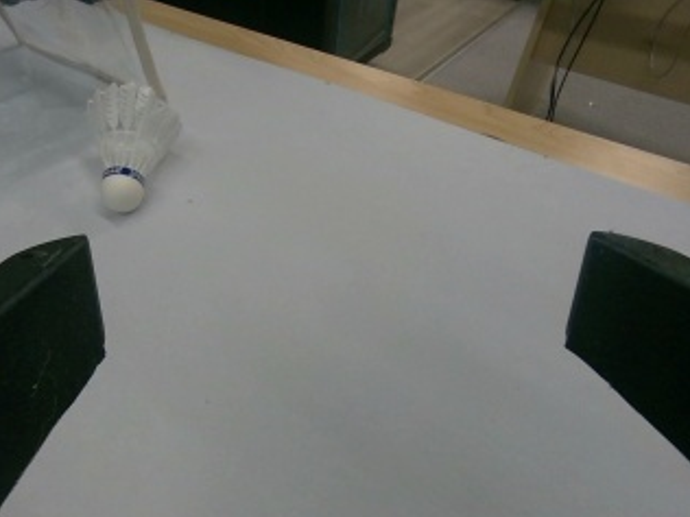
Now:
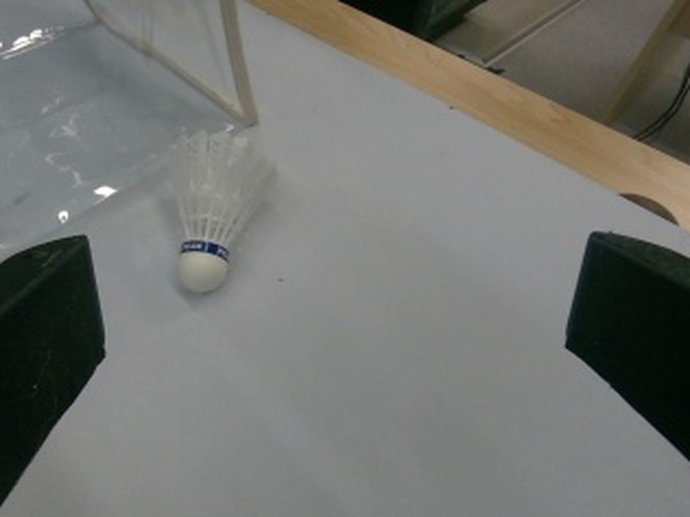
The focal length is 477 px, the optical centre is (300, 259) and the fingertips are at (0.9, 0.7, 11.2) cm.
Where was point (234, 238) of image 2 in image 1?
[148, 170]
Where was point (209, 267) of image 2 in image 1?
[126, 187]
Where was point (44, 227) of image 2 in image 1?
out of view
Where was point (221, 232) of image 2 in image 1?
[136, 161]
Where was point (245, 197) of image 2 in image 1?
[155, 135]
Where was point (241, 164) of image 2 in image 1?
[148, 108]
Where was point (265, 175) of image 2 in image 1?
[171, 118]
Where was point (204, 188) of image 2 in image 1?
[118, 127]
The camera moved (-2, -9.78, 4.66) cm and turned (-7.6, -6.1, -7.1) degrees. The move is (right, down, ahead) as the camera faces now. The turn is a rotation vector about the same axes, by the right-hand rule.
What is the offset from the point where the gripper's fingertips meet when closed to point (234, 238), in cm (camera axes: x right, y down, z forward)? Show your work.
Same point in image 1: (148, 170)
Lens distortion: small
With the camera's turn undone = (148, 170) rotated by (7.6, 6.1, 7.1) degrees = (214, 90)
Parallax in y = 90 - 238 = -148 px
Pixels from centre = 90 - 259 = -169 px
Depth = (focal length · move down - pixels from centre · move ahead) / parallax = (477 · (-9.78) - (-169) · 4.66) / (-148) = (-4665.06 - (-787.54)) / (-148) = -3877.52 / (-148) = 26.2 cm
Right of the camera = (x - centre x) · depth / focal length = (234 - 300) · 26.2 / 477 = -3.6 cm
Down from the camera = (y - centre y) · depth / focal length = (238 - 259) · 26.2 / 477 = -1.2 cm
Offset = (right, down, depth) - fingertips = (-3.6, -1.2, 26.2) - (0.9, 0.7, 11.2) = (-4.5, -1.9, 15.0) cm
Between the fingers? no
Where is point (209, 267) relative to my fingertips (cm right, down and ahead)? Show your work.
Same point in image 1: (126, 187)
Lens distortion: small
With the camera's turn undone = (126, 187) rotated by (7.6, 6.1, 7.1) degrees = (191, 106)
Parallax in y = 106 - 267 = -161 px
Pixels from centre = 106 - 259 = -153 px
Depth = (focal length · move down - pixels from centre · move ahead) / parallax = (477 · (-9.78) - (-153) · 4.66) / (-161) = (-4665.06 - (-712.98)) / (-161) = -3952.08 / (-161) = 24.5 cm
Right of the camera = (x - centre x) · depth / focal length = (209 - 300) · 24.5 / 477 = -4.7 cm
Down from the camera = (y - centre y) · depth / focal length = (267 - 259) · 24.5 / 477 = 0.4 cm
Offset = (right, down, depth) - fingertips = (-4.7, 0.4, 24.5) - (0.9, 0.7, 11.2) = (-5.6, -0.3, 13.3) cm
Between the fingers? no
